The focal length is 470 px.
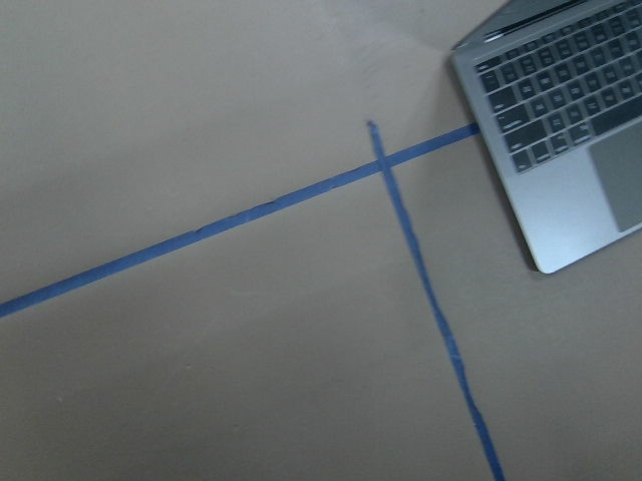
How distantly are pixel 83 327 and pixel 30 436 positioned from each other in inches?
3.73

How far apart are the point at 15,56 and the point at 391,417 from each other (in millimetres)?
421

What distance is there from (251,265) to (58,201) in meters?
0.158

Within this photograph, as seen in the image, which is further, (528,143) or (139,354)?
(528,143)

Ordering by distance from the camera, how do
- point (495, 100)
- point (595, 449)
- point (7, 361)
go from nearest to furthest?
point (7, 361), point (495, 100), point (595, 449)

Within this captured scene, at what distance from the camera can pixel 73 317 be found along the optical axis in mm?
368

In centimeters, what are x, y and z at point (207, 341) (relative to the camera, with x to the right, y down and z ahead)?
(-9.3, 8.0, 38.2)

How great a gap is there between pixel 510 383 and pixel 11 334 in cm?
41.7

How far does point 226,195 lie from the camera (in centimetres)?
38.2

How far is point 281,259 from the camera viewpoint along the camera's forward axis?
1.276 feet

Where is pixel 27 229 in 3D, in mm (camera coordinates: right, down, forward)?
(-229, -10, 362)

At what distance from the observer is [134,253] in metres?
0.373

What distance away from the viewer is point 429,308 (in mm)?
406

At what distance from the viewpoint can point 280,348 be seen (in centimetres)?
39.0

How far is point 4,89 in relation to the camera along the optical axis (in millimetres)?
358

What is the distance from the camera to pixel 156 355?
0.377 metres

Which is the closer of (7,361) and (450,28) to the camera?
(7,361)

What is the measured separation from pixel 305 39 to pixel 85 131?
7.55 inches

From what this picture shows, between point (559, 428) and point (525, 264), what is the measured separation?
15.4cm

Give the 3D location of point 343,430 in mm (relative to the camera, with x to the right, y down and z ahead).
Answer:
(19, 160, 398)

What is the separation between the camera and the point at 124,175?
0.371 m

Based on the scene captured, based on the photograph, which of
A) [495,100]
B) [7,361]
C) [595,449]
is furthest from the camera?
[595,449]

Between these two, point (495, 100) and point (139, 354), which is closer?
point (139, 354)
